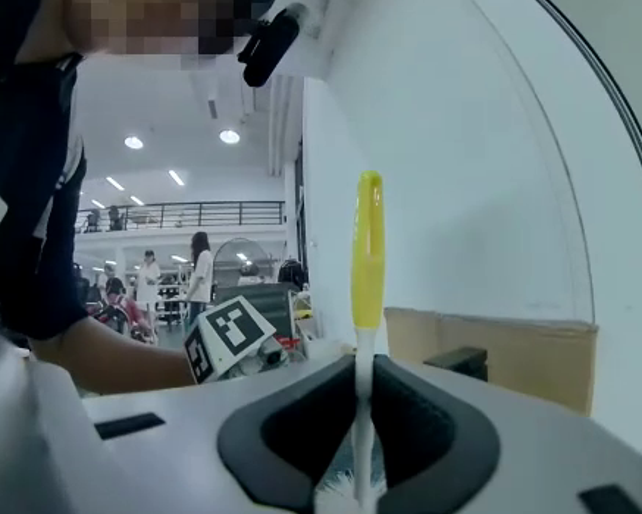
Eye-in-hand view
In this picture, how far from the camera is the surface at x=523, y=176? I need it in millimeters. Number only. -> 274
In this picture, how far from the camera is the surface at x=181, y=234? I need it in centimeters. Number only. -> 539.6
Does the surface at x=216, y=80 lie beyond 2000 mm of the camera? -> yes
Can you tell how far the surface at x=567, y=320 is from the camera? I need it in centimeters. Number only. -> 19.6
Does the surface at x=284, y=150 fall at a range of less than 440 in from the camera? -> yes
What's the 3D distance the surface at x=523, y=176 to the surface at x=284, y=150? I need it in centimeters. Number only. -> 565.2
